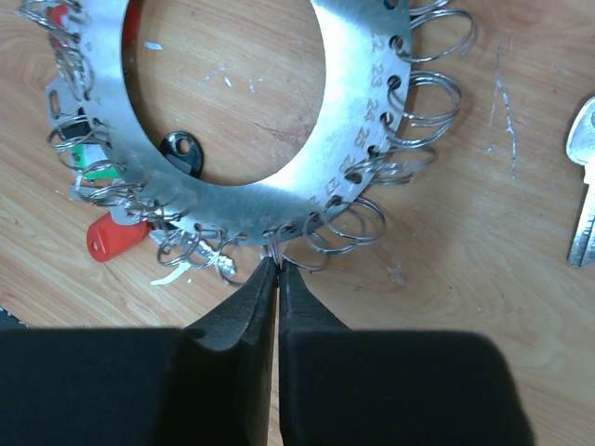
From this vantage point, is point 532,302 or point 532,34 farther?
point 532,302

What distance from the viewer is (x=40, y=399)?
1.16 inches

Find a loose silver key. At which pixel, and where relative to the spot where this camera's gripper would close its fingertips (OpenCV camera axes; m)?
(588, 190), offset (0.096, -0.029, -0.040)

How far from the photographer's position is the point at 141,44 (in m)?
0.152

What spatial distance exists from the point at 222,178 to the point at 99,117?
6.3 cm

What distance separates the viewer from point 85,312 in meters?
0.223

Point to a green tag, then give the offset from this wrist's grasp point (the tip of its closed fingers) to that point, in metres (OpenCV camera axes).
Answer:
(94, 158), offset (-0.090, -0.050, 0.024)

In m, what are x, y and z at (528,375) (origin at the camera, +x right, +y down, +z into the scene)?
(0.088, 0.058, 0.134)

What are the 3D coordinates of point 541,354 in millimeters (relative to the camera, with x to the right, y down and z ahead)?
(90, 49, 130)

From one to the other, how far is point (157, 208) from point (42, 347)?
0.138 m

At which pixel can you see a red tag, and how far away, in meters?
(112,237), 0.184 meters

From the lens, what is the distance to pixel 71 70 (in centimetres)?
15.7

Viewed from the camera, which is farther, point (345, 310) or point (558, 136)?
point (345, 310)

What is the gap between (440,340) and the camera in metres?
0.033

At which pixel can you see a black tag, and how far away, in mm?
(181, 151), 160 mm

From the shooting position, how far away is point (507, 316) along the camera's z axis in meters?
0.131

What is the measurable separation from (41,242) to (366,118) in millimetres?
209

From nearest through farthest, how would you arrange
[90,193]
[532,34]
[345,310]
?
[532,34], [345,310], [90,193]

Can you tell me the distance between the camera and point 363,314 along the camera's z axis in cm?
15.2

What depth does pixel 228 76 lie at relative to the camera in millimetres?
143

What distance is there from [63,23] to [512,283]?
0.203 m
